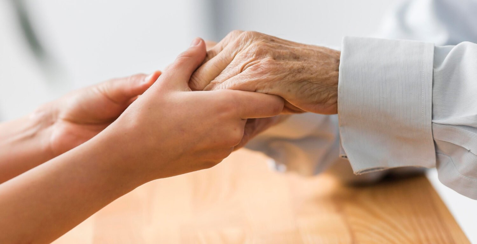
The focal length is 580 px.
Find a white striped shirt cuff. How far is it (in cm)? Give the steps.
Pixel: (385, 103)
Opposite edges: (382, 39), (389, 167)
Size in pixels = sqrt((389 - 382)**2 + (167 - 39)**2) = 128 px
Real size ~ 11.0 cm
Depth = focal length * real size / size in pixels = 580 * 11.0 / 128 = 49.8 cm
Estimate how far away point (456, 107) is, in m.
0.473
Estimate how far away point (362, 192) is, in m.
0.591
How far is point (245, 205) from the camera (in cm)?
58.8
